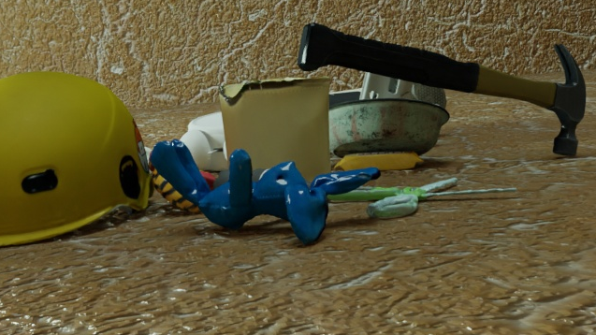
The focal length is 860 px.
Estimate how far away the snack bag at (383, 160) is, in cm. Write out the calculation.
Opposite edges: (336, 163), (422, 160)
Real span parallel to the image plane ≈ 9.6 cm
Span in pixels = sqrt((422 - 336)^2 + (163 - 160)^2) = 86 px
Distance = focal length * real span / span in pixels = 860 * 9.6 / 86 = 96.0 cm
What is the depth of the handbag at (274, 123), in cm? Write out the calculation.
Opposite edges: (223, 128), (328, 128)
Real span parallel to the image plane ≈ 10.4 cm
Span in pixels = 328 - 223 = 105 px
Distance = focal length * real span / span in pixels = 860 * 10.4 / 105 = 85.2 cm
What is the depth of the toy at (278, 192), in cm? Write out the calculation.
Opposite edges: (155, 146), (377, 178)
Real span parallel to the image plane ≈ 17.5 cm
Span in pixels = sqrt((377 - 155)^2 + (178 - 146)^2) = 224 px
Distance = focal length * real span / span in pixels = 860 * 17.5 / 224 = 67.2 cm
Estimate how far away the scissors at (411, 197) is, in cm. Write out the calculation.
Opposite edges: (329, 199), (515, 190)
Real span parallel to the image plane ≈ 16.3 cm
Span in pixels = sqrt((515 - 329)^2 + (199 - 190)^2) = 186 px
Distance = focal length * real span / span in pixels = 860 * 16.3 / 186 = 75.4 cm
